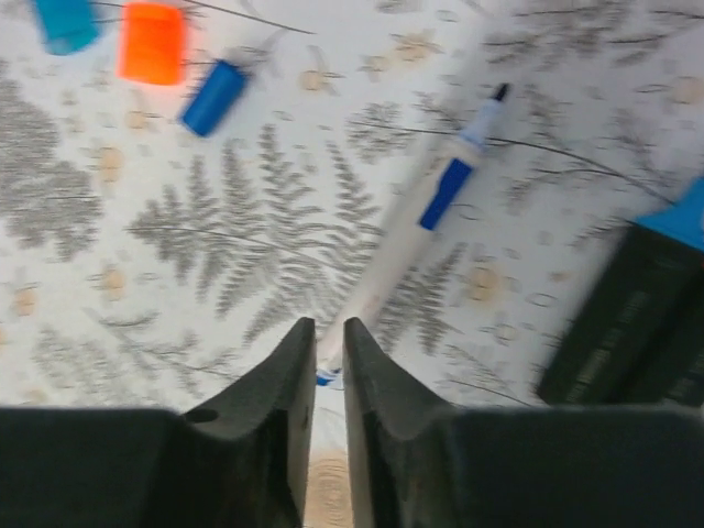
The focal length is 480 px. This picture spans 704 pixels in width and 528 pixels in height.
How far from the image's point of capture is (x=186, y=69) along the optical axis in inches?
8.26

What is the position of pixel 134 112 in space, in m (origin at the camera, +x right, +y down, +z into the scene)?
(-0.102, -0.071, 0.219)

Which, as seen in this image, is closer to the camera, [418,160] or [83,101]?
[418,160]

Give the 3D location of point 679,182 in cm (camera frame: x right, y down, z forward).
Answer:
(11.5, -2.9, 17.2)

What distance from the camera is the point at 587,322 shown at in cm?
17.4

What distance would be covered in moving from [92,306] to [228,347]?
0.080 metres

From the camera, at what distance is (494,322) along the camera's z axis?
0.194 meters

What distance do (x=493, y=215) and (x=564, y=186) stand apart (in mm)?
27

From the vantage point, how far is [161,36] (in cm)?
20.0

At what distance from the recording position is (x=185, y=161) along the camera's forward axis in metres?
0.217

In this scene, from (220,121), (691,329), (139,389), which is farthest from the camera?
(139,389)

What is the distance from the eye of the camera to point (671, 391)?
0.169 m

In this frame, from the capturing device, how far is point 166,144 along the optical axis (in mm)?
218

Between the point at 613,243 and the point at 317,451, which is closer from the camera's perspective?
the point at 613,243

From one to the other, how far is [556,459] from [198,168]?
210 mm

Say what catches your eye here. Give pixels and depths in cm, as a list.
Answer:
- dark blue cap (216, 98): 19.6 cm
- uncapped white pen (411, 235): 19.6 cm

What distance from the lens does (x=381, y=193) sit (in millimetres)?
197

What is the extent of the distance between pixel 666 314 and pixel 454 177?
0.087 meters
